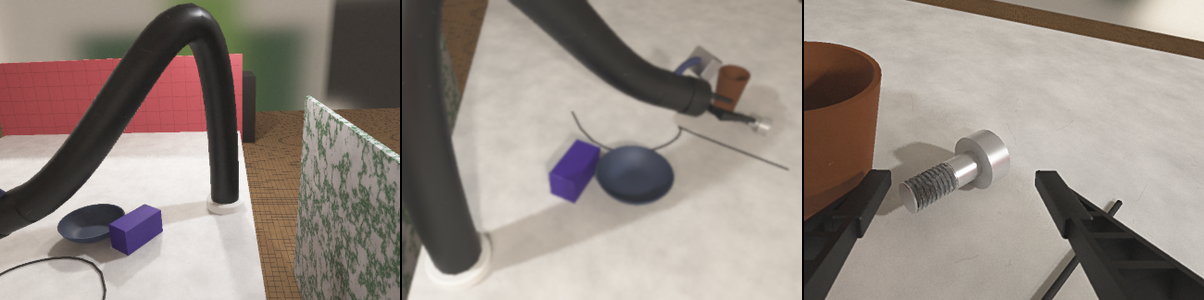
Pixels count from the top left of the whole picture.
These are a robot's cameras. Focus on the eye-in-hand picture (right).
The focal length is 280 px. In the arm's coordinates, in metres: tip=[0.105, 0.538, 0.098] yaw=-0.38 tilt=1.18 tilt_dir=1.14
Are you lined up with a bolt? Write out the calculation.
Bolt: pixel (959, 171)
Going straight down, the gripper lands at: (950, 241)
Error right in the image ≈ 0.002 m
Error up in the image ≈ 0.031 m
Image right, in the arm's axes = (cos(yaw), sin(yaw)) = (cos(-0.38), sin(-0.38)) = (0.929, -0.371)
Image up, in the arm's axes = (-sin(yaw), cos(yaw)) = (0.371, 0.929)
Move = error right × image right + error up × image up = 0.002 × (0.929, -0.371) + 0.031 × (0.371, 0.929) = (0.013, 0.028) m
New position = tip + move = (0.105, 0.538) + (0.013, 0.028) = (0.118, 0.566) m
Length of the move = √(0.013² + 0.028²) = 0.031 m
Lined up (within 0.02 m)? 0.031 ≥ 0.02, so no
